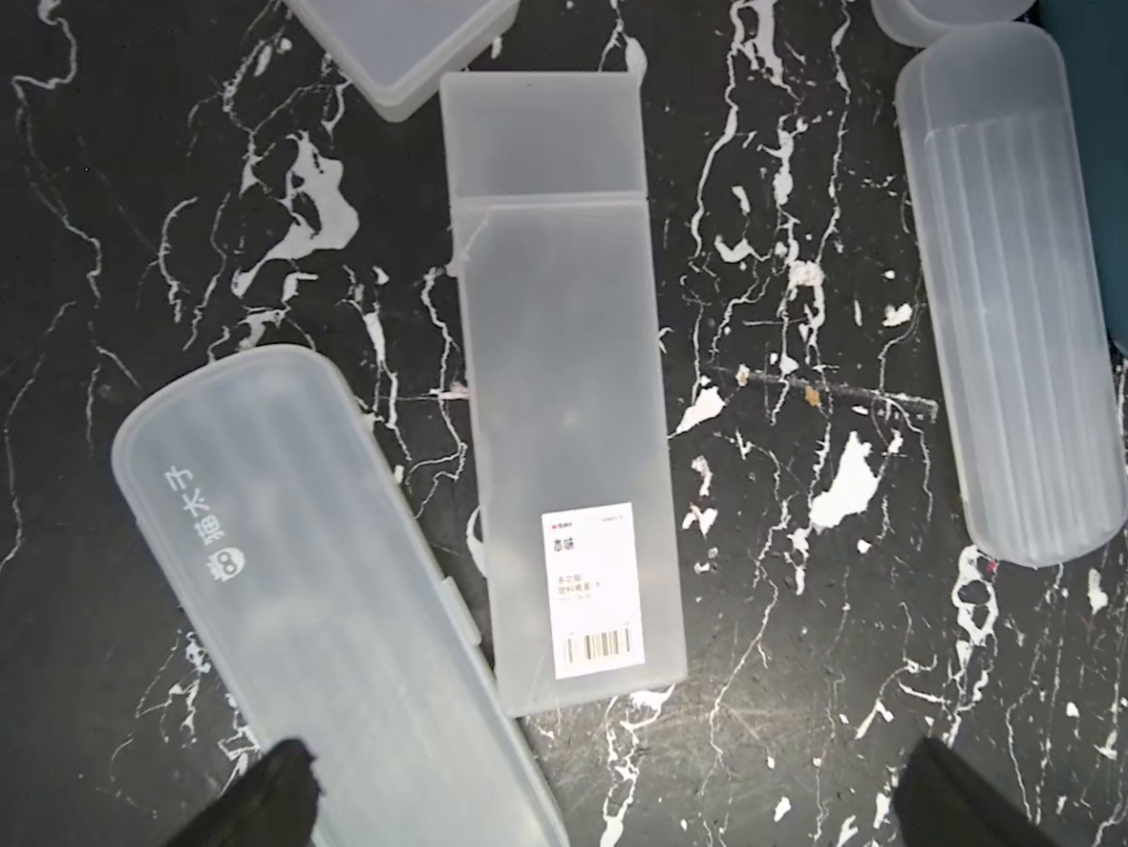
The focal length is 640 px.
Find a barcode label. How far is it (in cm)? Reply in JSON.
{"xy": [592, 571], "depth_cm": 22.9}
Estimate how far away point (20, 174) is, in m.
0.208
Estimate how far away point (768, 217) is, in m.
0.267
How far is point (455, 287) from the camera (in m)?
0.242
